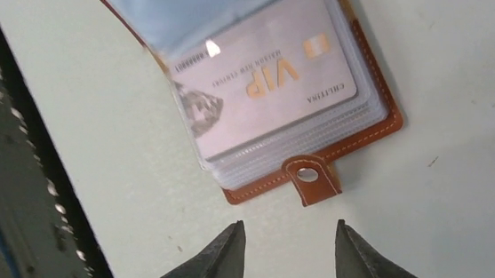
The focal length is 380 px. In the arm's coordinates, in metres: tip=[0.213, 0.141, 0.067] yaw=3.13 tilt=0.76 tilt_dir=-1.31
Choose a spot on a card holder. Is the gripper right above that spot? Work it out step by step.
Card holder: pixel (275, 144)
Spot straight below the gripper: (310, 208)
Error right in the picture ≈ -0.017 m
Error up in the picture ≈ 0.032 m
Picture right, in the arm's axes = (cos(yaw), sin(yaw)) = (cos(3.13), sin(3.13)) = (-1.000, 0.012)
Picture up, in the arm's axes = (-sin(yaw), cos(yaw)) = (-0.012, -1.000)
Move = error right · picture right + error up · picture up = -0.017 · (-1.000, 0.012) + 0.032 · (-0.012, -1.000) = (0.017, -0.032) m
New position = tip + move = (0.213, 0.141) + (0.017, -0.032) = (0.230, 0.109) m
Length of the move = √(0.017² + (-0.032)²) = 0.036 m
Lined up (within 0.02 m)? 0.036 ≥ 0.02, so no
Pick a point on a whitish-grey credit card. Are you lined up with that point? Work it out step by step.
Whitish-grey credit card: pixel (267, 75)
Spot straight below the gripper: (310, 208)
Error right in the picture ≈ -0.023 m
Error up in the picture ≈ 0.065 m
Picture right, in the arm's axes = (cos(yaw), sin(yaw)) = (cos(3.13), sin(3.13)) = (-1.000, 0.012)
Picture up, in the arm's axes = (-sin(yaw), cos(yaw)) = (-0.012, -1.000)
Move = error right · picture right + error up · picture up = -0.023 · (-1.000, 0.012) + 0.065 · (-0.012, -1.000) = (0.022, -0.065) m
New position = tip + move = (0.213, 0.141) + (0.022, -0.065) = (0.235, 0.076) m
Length of the move = √(0.022² + (-0.065)²) = 0.069 m
Lined up (within 0.02 m)? 0.069 ≥ 0.02, so no
